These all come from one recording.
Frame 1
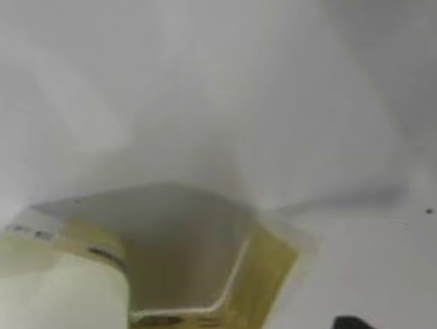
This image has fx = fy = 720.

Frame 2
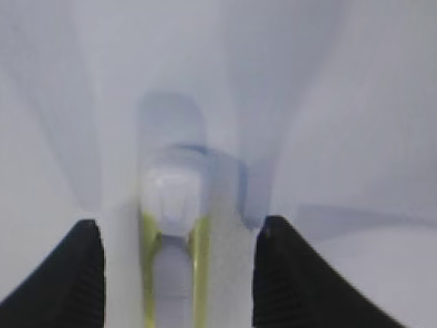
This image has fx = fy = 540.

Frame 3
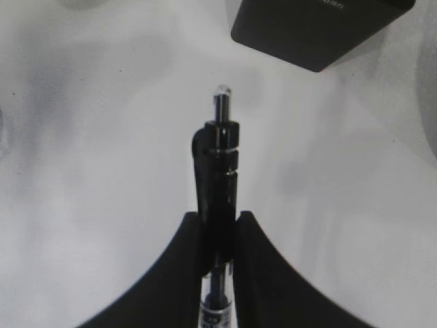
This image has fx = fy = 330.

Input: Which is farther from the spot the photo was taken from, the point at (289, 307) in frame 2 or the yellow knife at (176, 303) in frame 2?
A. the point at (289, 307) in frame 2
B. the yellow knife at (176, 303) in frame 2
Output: B
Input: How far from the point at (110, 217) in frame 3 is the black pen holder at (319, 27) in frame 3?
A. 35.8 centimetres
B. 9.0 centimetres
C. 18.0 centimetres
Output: C
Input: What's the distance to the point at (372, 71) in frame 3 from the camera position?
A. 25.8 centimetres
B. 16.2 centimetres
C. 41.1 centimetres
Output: A
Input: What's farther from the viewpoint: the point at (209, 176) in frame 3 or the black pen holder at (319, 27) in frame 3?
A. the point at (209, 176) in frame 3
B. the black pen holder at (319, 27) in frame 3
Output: B
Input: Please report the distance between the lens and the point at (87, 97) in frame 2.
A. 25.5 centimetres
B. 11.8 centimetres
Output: B
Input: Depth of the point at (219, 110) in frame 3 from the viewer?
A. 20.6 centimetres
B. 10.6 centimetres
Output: B
